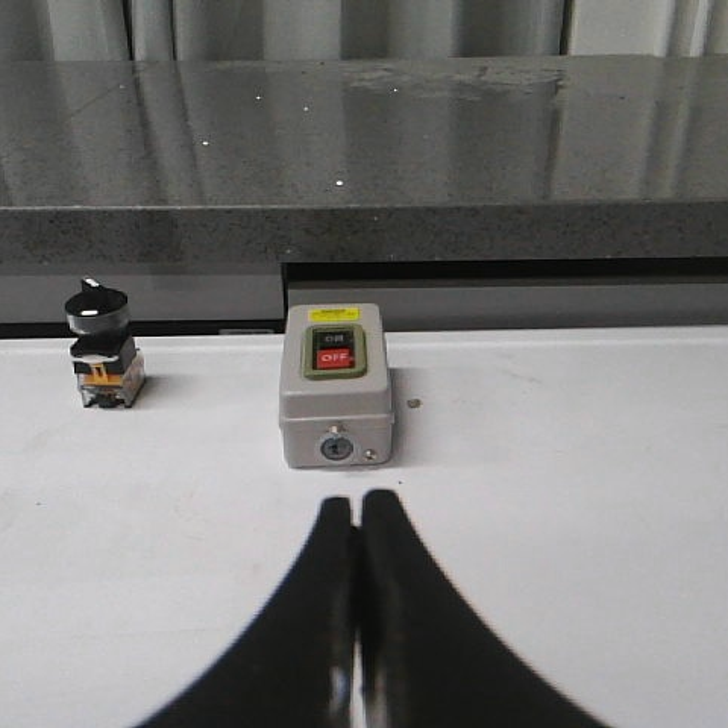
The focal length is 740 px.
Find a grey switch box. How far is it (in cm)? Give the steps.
Position in the image: (335, 387)
Edge pixels: (279, 385), (392, 385)
Apparent span = 392 − 279 = 113 px
True span ≈ 5.7 cm
Depth = focal length × true span ÷ apparent span = 740 × 5.7 ÷ 113 = 37.3 cm
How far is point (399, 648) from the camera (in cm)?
7.3
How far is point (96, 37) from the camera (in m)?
0.991
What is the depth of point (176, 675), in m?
0.289
